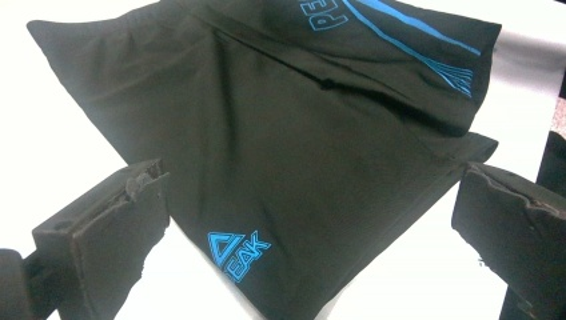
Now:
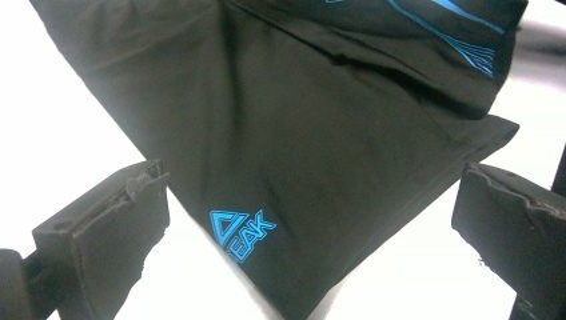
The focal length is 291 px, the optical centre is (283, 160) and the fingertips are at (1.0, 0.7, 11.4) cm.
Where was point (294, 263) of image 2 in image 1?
[290, 281]
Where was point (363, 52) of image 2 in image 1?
[350, 77]
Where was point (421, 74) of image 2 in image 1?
[404, 95]
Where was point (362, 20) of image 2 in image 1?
[347, 46]
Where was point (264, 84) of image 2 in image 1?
[257, 110]
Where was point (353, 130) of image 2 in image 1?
[342, 150]
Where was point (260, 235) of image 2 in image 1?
[256, 255]
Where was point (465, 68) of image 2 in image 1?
[445, 89]
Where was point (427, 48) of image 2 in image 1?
[410, 72]
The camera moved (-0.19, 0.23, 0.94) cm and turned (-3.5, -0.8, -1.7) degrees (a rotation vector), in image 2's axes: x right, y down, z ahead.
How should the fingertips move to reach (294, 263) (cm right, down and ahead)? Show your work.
Match in image 1: (290, 281)
Lens distortion: small
Without the rotation = (290, 281) rotated by (3.5, 0.8, 1.7) degrees = (291, 261)
Shift in x = 291 − 294 = -3 px, too small to triangulate
Depth by eye ≈ 14.4 cm
Right of the camera = (x − centre x) × depth / focal length = (294 − 283) × 14.4 / 291 = 0.5 cm
Down from the camera = (y − centre y) × depth / focal length = (263 − 160) × 14.4 / 291 = 5.1 cm
From the fingertips = (right, down, depth) − fingertips = (0.5, 5.1, 14.4) − (1.0, 0.7, 11.4) = (-0.5, 4.4, 3.0) cm
Between the fingers? no
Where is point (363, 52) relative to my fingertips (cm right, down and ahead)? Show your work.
Match in image 1: (350, 77)
Lens distortion: small
Without the rotation = (350, 77) rotated by (3.5, 0.8, 1.7) degrees = (358, 59)
Shift in y = 59 − 52 = 7 px, too small to triangulate
Depth by eye ≈ 23.2 cm
Right of the camera ≈ 6.5 cm
Down from the camera ≈ -8.7 cm
From the fingertips = (right, down, depth) − fingertips = (6.5, -8.7, 23.2) − (1.0, 0.7, 11.4) = (5.5, -9.4, 11.8) cm
Between the fingers? no
